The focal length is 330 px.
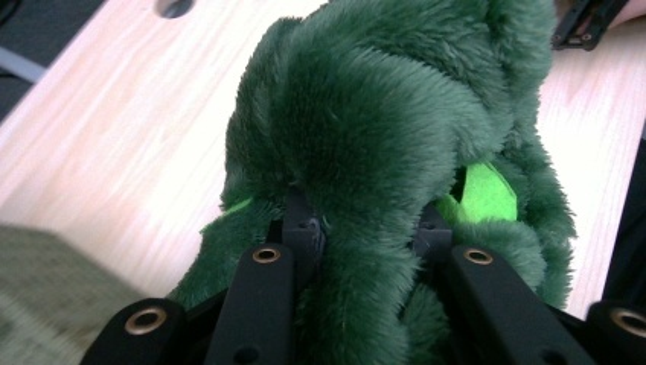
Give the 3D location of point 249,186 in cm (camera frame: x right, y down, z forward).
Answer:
(-2.5, 0.1, 11.0)

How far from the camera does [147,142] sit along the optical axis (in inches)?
13.48

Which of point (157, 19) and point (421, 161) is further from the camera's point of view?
point (157, 19)

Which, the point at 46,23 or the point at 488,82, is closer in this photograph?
the point at 488,82

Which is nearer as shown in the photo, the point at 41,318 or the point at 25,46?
the point at 41,318

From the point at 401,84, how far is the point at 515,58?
0.094 feet

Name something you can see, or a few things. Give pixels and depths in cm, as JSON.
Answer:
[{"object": "plush toy", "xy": [366, 130], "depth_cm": 7.6}]

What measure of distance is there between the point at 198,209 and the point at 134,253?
0.071m

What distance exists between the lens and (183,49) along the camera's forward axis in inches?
14.82

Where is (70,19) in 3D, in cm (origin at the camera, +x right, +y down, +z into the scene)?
(-102.1, -66.4, 132.8)

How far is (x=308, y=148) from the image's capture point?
3.40 inches

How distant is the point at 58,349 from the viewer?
0.564ft

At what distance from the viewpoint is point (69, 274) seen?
0.249 m

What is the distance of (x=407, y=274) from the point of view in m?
0.073

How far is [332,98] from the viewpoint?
0.260 ft

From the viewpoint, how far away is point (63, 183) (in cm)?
33.6

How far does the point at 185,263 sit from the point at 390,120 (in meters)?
0.280
